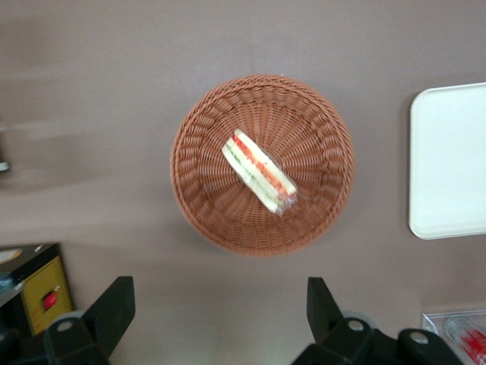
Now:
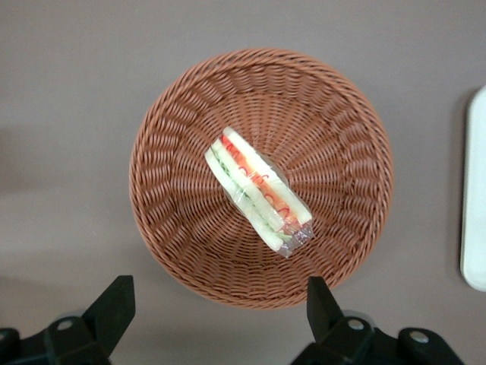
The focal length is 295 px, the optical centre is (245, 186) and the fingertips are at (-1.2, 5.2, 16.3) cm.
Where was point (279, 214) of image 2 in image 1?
[275, 188]
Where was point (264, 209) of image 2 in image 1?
[265, 185]
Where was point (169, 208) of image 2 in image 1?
[197, 188]
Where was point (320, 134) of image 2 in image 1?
[303, 131]
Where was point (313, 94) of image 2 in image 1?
[296, 103]
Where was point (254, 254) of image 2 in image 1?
[259, 218]
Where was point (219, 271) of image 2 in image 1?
[234, 231]
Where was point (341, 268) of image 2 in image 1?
[319, 225]
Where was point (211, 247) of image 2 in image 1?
[228, 214]
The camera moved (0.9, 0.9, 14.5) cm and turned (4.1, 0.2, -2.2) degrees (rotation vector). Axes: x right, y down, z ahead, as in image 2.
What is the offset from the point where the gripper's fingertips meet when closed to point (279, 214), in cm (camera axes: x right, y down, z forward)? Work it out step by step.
Same point in image 1: (275, 188)
Lens distortion: small
With the camera's turn undone = (275, 188) rotated by (-4.1, -0.2, 2.2) degrees = (274, 210)
Disparity in x = 274 - 279 = -5 px, too small to triangulate
Depth by eye: about 26.1 cm
Right of the camera = (x - centre x) * depth / focal length = (279 - 245) * 26.1 / 295 = 3.0 cm
Down from the camera = (y - centre y) * depth / focal length = (214 - 186) * 26.1 / 295 = 2.5 cm
Offset = (right, down, depth) - fingertips = (3.0, 2.5, 26.1) - (-1.2, 5.2, 16.3) = (4.2, -2.7, 9.8) cm
Would the fingertips close on that exact spot? no
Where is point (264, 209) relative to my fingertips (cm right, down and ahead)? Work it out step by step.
Same point in image 1: (265, 185)
Lens distortion: small
With the camera's turn undone = (265, 185) rotated by (-4.1, -0.2, 2.2) degrees = (264, 207)
Disparity in y = 207 - 209 = -2 px, too small to triangulate
Depth by eye: about 26.4 cm
Right of the camera = (x - centre x) * depth / focal length = (264 - 245) * 26.4 / 295 = 1.7 cm
Down from the camera = (y - centre y) * depth / focal length = (209 - 186) * 26.4 / 295 = 2.1 cm
Offset = (right, down, depth) - fingertips = (1.7, 2.1, 26.4) - (-1.2, 5.2, 16.3) = (2.9, -3.1, 10.1) cm
Would the fingertips close on that exact spot? no
